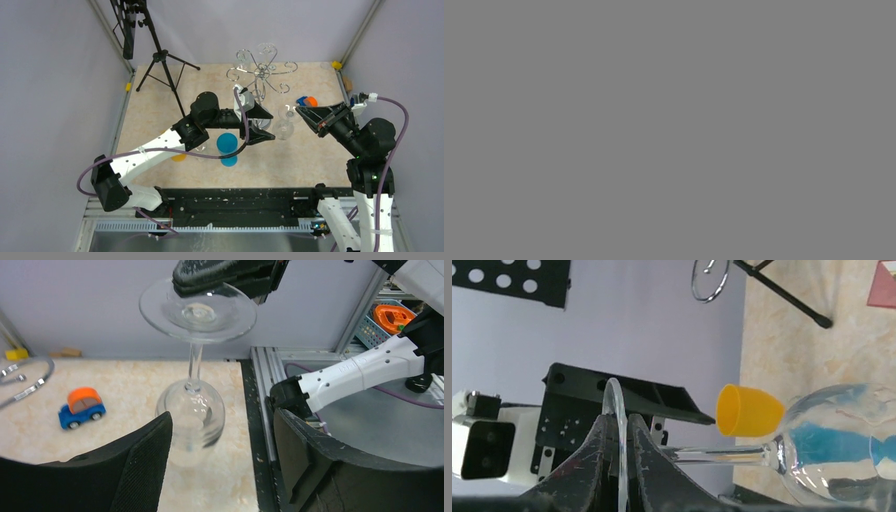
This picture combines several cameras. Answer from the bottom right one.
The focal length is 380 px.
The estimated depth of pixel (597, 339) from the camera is 92.0 cm.
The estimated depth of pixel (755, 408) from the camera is 59.9 cm.
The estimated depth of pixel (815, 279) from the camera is 72.0 cm.
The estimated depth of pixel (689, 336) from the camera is 99.2 cm.
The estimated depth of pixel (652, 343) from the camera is 96.1 cm.
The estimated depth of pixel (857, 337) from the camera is 60.7 cm.
